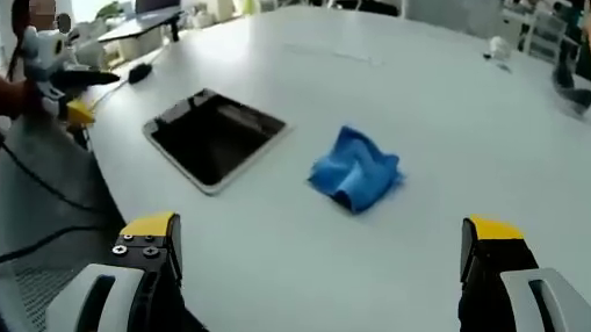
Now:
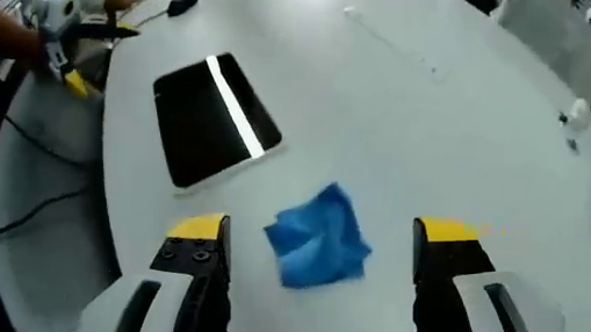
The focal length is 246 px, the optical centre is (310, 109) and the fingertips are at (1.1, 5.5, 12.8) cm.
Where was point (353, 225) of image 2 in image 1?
[376, 150]
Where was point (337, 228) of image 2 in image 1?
[366, 156]
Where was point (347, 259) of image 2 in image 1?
[387, 169]
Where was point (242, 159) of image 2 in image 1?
[257, 147]
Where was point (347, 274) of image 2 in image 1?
[394, 182]
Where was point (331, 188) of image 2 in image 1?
[344, 129]
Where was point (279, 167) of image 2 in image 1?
[294, 141]
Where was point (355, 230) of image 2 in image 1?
[380, 150]
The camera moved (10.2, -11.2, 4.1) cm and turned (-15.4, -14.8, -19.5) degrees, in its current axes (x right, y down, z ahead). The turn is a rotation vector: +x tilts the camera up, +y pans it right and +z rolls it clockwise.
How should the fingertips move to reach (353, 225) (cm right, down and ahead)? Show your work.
In image 1: (376, 150)
Lens distortion: too large to triangulate
Depth by eye ≈ 23.0 cm
Right of the camera ≈ 4.4 cm
Down from the camera ≈ 12.0 cm
From the fingertips = (right, down, depth) - fingertips = (4.4, 12.0, 23.0) - (1.1, 5.5, 12.8) = (3.3, 6.5, 10.2) cm
Is that point where the fingertips would close? no
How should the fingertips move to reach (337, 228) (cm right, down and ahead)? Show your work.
In image 1: (366, 156)
Lens distortion: too large to triangulate
Depth by eye ≈ 22.9 cm
Right of the camera ≈ 2.7 cm
Down from the camera ≈ 12.1 cm
From the fingertips = (right, down, depth) - fingertips = (2.7, 12.1, 22.9) - (1.1, 5.5, 12.8) = (1.6, 6.6, 10.1) cm
Is that point where the fingertips would close? no
